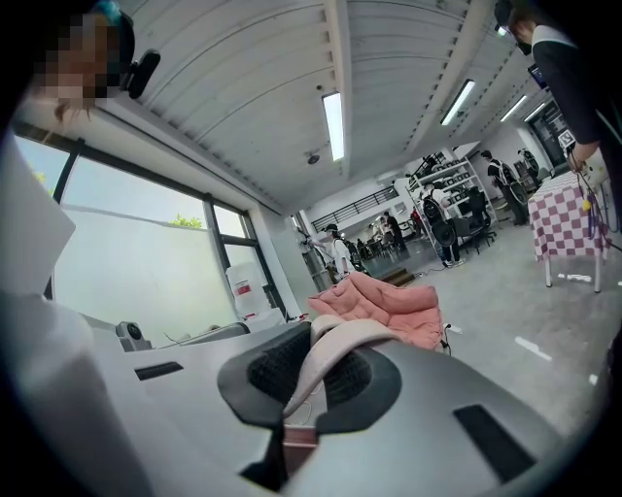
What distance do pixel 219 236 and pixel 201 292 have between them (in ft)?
2.566

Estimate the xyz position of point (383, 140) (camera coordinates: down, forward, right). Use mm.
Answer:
(-2461, 2620, 1531)

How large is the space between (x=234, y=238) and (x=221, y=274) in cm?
64.8

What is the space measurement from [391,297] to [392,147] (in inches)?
147.42

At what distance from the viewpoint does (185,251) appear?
133.3 centimetres

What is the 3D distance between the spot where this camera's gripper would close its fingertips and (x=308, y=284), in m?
2.469

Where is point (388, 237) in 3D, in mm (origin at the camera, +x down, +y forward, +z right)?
(-513, 4896, 2634)

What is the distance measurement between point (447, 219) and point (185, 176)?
3.902m

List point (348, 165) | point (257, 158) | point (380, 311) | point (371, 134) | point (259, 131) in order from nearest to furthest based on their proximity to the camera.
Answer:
point (380, 311) → point (259, 131) → point (257, 158) → point (371, 134) → point (348, 165)

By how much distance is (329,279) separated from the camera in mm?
2783

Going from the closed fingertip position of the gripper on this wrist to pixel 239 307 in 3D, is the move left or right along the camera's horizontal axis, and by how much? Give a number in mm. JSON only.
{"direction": "left", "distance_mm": 657}

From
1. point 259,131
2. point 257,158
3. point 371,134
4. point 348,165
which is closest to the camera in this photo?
point 259,131

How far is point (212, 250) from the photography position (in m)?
1.734

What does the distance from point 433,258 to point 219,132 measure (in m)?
4.747

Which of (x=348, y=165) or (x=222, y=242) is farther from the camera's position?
(x=348, y=165)

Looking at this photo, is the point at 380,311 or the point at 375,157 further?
the point at 375,157

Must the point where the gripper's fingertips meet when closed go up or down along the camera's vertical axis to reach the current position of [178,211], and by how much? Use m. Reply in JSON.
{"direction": "up", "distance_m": 0.544}

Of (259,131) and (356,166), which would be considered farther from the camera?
(356,166)

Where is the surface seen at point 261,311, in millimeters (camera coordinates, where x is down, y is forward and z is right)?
(543, 1258, -474)

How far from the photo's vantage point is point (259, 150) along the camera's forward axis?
6.212ft

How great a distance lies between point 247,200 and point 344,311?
8.061 feet

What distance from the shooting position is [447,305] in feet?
4.628

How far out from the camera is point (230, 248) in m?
2.017

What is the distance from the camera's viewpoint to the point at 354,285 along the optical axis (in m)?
1.303

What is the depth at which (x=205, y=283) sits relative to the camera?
1.457 m

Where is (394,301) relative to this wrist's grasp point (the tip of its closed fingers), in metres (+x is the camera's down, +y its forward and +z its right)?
(0.343, 0.955, 0.646)

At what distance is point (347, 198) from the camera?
556.0cm
